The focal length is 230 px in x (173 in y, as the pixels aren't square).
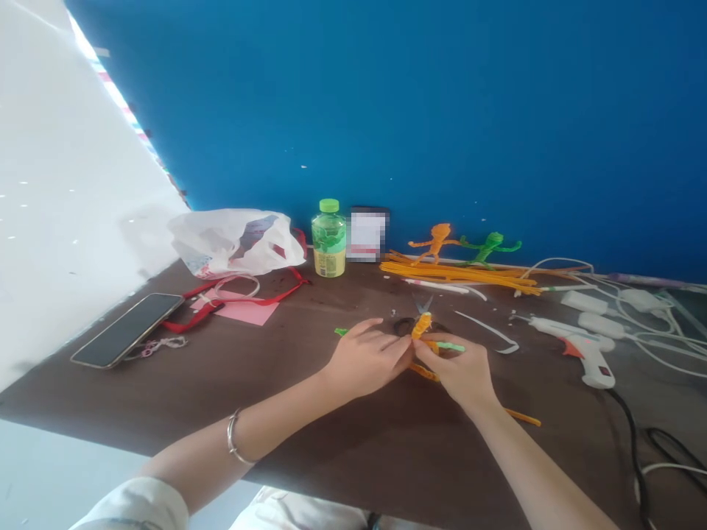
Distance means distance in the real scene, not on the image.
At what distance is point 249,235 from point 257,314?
248 mm

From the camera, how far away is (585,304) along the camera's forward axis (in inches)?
17.98

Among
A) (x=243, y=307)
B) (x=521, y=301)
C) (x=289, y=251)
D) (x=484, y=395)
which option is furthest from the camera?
(x=521, y=301)

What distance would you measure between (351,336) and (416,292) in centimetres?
23.2

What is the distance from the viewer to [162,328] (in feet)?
1.192

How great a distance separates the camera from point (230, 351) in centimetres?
34.1

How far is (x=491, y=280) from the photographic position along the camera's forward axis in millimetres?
498

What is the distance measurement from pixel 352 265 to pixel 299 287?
14.5 cm

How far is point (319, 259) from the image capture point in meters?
0.449

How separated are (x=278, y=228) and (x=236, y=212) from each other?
3.71 inches

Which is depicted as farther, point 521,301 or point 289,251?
point 521,301

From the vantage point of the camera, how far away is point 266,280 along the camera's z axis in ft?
1.551

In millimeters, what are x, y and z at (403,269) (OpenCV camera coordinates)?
(107, 14, 513)

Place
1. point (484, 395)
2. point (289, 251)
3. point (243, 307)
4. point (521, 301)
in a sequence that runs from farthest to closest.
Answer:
point (521, 301) → point (243, 307) → point (289, 251) → point (484, 395)

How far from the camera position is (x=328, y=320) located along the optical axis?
1.310 ft

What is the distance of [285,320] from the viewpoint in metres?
0.397

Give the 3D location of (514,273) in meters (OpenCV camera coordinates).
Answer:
(0.338, 0.024, 0.522)

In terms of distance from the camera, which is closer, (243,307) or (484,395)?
(484,395)

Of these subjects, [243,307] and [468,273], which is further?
[468,273]

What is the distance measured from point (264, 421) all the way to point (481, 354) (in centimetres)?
25.2

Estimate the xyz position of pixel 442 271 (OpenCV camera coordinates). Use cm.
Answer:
(18.8, 2.0, 51.7)

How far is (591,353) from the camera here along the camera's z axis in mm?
370

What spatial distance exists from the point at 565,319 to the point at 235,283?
2.022 feet
